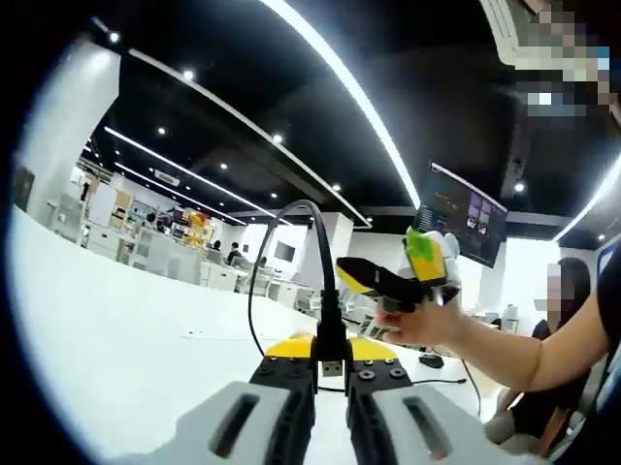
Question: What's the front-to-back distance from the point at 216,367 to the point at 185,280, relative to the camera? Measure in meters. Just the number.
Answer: 0.957

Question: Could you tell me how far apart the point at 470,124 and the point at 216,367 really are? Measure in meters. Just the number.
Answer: 2.959

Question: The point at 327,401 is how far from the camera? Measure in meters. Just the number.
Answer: 0.280

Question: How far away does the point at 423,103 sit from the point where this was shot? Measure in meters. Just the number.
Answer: 1.797

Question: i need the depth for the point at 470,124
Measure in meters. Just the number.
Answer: 1.771

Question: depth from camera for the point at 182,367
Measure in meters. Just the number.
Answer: 0.228

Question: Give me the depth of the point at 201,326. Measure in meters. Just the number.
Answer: 0.436

